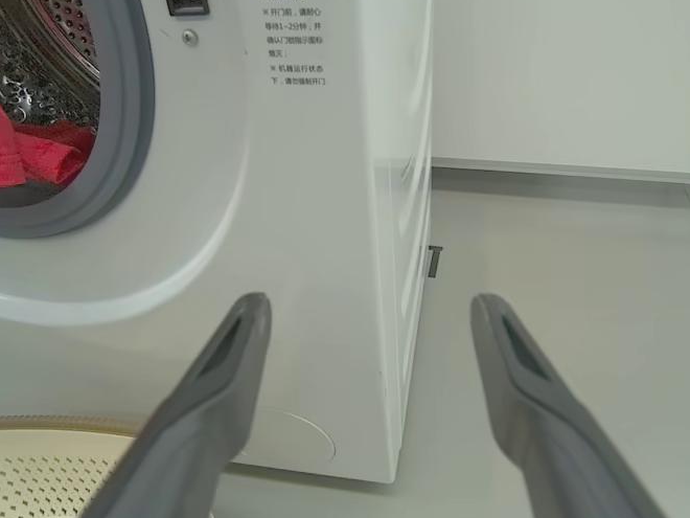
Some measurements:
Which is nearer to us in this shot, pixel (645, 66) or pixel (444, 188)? Pixel (645, 66)
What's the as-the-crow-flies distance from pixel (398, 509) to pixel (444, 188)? 591 mm
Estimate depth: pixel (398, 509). 484 mm
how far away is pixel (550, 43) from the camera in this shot 725 mm
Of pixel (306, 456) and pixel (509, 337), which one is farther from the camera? Pixel (306, 456)
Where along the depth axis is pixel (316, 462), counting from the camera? 471 mm
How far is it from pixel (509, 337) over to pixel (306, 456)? 420 mm
